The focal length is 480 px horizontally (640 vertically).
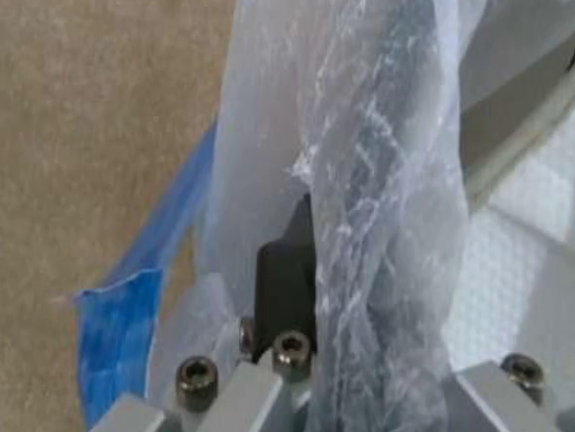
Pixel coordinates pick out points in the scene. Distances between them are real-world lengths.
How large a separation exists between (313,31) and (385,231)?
0.050 m

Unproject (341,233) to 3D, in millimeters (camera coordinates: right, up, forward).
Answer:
(12, -3, 104)

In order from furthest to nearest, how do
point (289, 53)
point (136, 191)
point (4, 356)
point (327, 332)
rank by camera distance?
1. point (136, 191)
2. point (4, 356)
3. point (289, 53)
4. point (327, 332)

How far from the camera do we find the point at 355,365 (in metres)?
0.094

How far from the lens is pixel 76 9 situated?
19.58 inches

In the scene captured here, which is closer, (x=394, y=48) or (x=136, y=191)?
(x=394, y=48)

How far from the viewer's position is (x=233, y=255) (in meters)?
0.159

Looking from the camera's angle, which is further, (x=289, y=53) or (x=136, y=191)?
(x=136, y=191)

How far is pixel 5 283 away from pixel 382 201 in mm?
418

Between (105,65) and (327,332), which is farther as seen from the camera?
(105,65)

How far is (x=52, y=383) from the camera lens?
400mm

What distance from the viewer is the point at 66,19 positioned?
492mm

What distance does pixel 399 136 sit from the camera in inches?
4.16

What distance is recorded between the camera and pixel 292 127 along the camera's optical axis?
145mm

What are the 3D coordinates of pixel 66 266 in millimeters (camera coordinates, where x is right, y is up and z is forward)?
(-203, -35, 431)

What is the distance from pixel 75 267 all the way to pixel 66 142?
0.316 ft

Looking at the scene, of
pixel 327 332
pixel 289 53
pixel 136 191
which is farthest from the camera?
pixel 136 191

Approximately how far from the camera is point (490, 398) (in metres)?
0.083

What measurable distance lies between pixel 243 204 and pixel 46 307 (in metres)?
0.332

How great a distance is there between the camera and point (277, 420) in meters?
0.087

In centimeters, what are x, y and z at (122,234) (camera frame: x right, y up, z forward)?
(-15.7, -1.3, 44.8)

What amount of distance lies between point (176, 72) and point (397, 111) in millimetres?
431

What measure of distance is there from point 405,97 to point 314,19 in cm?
3.6
